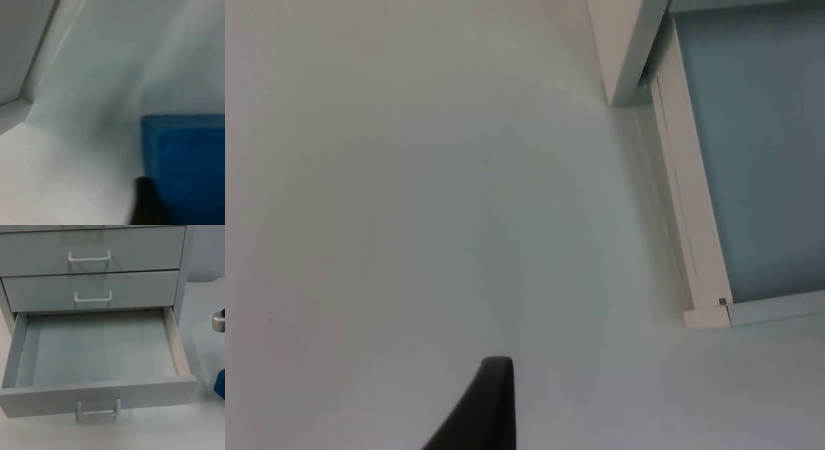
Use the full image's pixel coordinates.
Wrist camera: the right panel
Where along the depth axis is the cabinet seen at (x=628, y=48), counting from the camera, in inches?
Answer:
approximately 13.8 inches
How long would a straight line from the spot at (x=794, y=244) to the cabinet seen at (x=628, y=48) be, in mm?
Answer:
approximately 156 millimeters
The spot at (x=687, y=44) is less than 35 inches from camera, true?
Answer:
yes
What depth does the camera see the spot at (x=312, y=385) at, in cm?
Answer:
approximately 35.8 centimeters
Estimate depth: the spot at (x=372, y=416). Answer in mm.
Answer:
approximately 352 millimeters
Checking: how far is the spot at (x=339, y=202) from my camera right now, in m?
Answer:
approximately 0.396 meters
